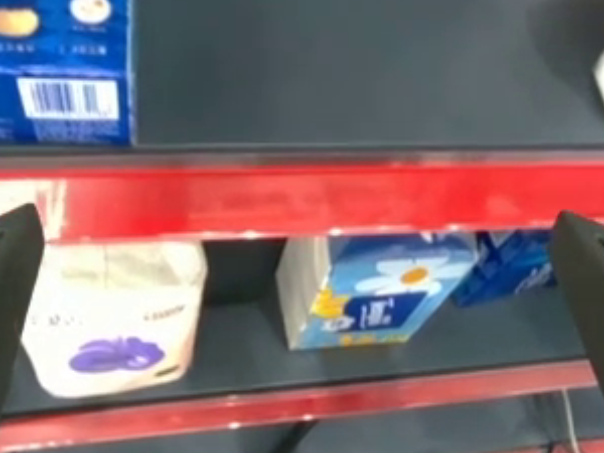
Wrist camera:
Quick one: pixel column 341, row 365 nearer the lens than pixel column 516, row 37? no
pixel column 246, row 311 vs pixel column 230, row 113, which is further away pixel column 246, row 311
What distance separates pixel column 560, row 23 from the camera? 40.5 cm
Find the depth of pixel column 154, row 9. 34.6 cm
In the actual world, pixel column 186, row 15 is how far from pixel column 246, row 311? 41.8 cm
